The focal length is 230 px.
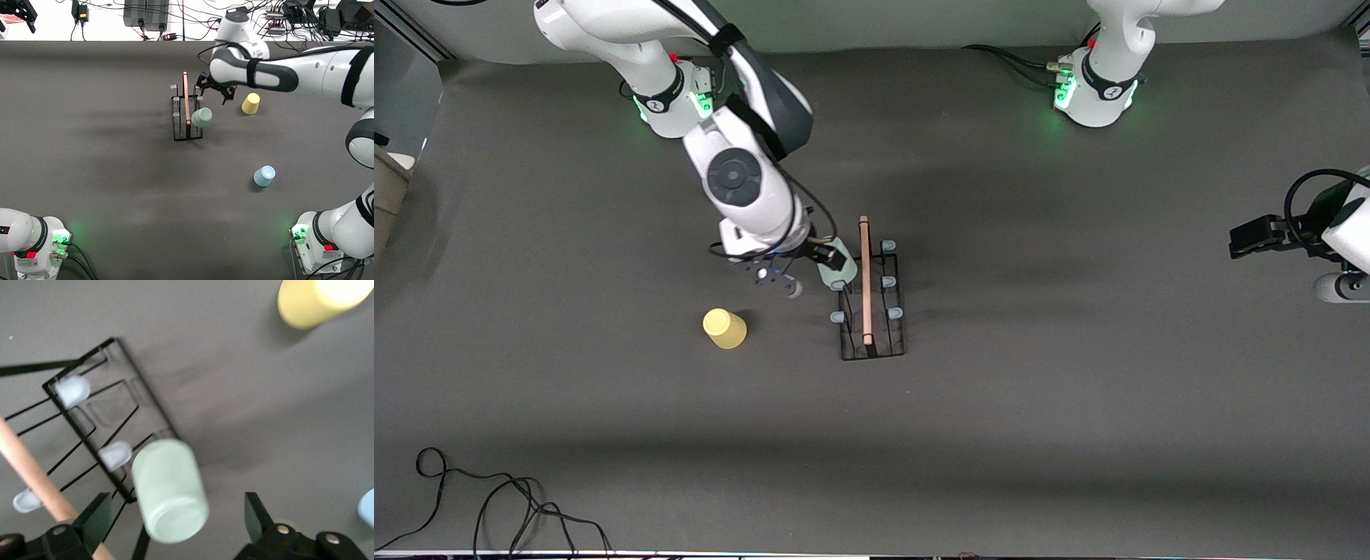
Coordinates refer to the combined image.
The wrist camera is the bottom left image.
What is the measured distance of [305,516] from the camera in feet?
1.250

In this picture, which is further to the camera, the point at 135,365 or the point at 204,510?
the point at 135,365

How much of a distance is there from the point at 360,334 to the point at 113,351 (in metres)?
0.332

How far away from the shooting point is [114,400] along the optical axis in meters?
0.333

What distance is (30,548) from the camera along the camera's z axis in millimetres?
100

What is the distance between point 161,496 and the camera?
7.23 inches

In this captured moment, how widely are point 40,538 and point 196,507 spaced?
0.367ft

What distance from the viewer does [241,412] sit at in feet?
1.090

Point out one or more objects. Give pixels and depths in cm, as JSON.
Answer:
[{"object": "pale green cup", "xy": [169, 490], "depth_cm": 18.5}]

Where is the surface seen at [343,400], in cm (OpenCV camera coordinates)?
(22.2, -2.9, 32.1)

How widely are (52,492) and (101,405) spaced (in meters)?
0.177

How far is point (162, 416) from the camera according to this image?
33.8cm

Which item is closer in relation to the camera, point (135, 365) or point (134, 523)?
point (135, 365)

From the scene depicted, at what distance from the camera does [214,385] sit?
1.057 ft

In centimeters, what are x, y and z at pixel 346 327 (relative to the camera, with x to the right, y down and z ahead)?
(20.7, -12.3, 29.4)

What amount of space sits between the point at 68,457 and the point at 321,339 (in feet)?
1.349

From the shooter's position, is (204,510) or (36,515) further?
(36,515)

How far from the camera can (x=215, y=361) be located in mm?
313
